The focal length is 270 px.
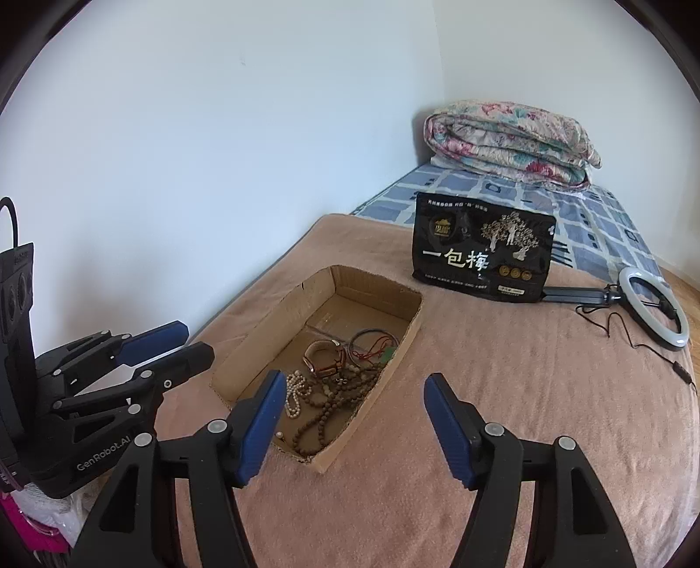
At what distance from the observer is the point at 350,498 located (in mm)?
228

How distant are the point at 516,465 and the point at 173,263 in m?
0.486

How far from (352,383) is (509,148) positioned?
40.72 inches

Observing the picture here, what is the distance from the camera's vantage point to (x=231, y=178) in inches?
16.38

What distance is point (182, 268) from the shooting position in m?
0.393

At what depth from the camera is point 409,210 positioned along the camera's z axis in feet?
2.291

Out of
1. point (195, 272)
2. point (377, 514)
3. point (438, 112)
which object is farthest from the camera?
point (438, 112)

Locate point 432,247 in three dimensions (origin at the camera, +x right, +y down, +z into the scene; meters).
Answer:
(0.129, -0.090, 0.413)

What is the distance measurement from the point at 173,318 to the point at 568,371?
2.097ft

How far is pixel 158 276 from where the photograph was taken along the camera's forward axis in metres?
0.358

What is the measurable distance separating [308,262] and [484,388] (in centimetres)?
40.3

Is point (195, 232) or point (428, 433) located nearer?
point (428, 433)

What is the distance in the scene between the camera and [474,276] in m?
0.407

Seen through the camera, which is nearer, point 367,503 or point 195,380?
point 367,503

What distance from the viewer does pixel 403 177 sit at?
958 mm

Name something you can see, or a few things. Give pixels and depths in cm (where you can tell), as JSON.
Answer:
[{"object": "open cardboard box", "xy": [262, 327], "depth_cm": 34.8}, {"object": "ring light", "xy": [656, 313]}, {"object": "black snack bag", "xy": [483, 251], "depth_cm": 39.0}, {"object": "watch", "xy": [323, 360]}, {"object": "white pearl strand", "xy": [294, 393]}]

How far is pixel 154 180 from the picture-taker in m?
0.297

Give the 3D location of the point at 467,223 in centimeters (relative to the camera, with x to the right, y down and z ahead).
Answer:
(18.1, -12.7, 38.4)
